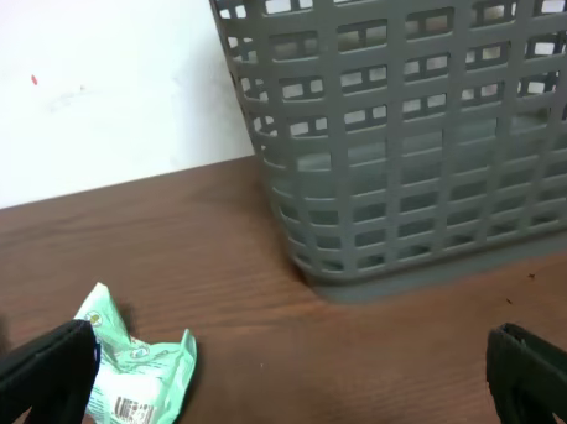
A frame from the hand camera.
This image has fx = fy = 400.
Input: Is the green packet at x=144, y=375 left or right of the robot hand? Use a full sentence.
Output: To line up with the green packet at x=144, y=375, the gripper must shift left.
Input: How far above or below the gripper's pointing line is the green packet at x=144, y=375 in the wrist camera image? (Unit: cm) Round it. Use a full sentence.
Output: Looking through the wrist camera, the vertical separation between the gripper's forward line and the green packet at x=144, y=375 is 14 cm down.
